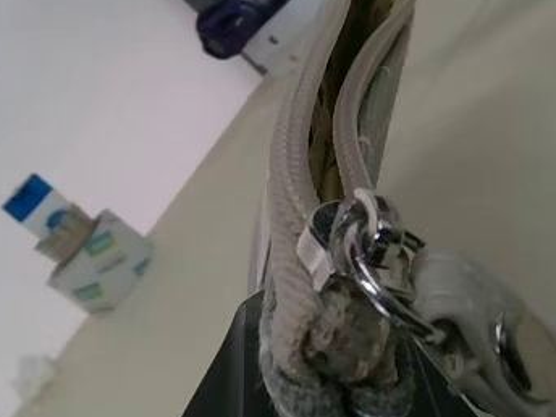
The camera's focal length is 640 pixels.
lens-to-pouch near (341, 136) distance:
9.0 cm
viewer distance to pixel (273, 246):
7.2 cm
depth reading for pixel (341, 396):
6.1 cm
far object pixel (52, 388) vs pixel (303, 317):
pixel (52, 388)
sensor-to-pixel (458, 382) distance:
6.7 cm
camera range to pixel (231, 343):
7.7 cm
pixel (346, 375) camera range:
6.0 cm
